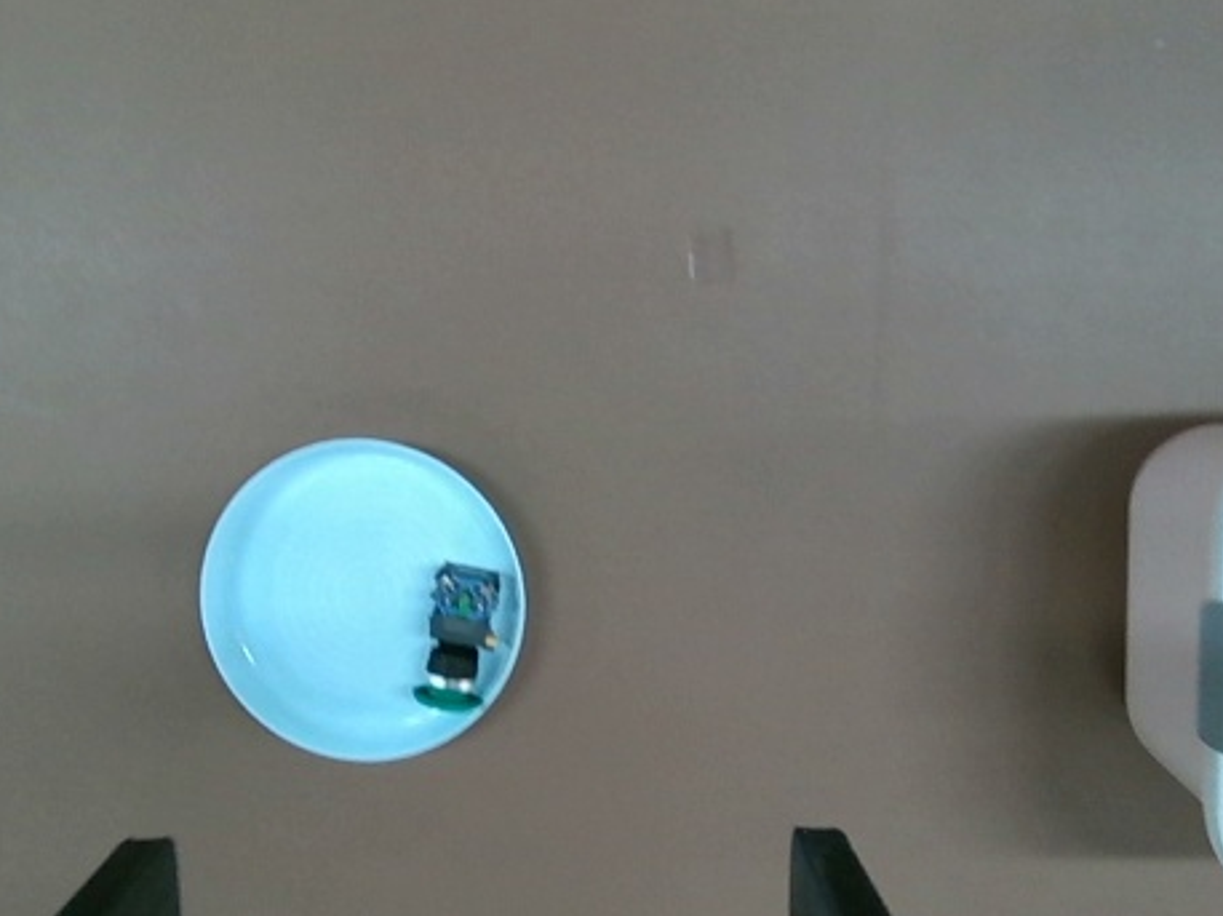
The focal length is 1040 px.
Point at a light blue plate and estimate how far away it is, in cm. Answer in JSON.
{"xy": [329, 543], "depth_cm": 59.4}
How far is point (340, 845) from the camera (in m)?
0.615
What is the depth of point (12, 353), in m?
0.596
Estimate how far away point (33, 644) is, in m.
0.612
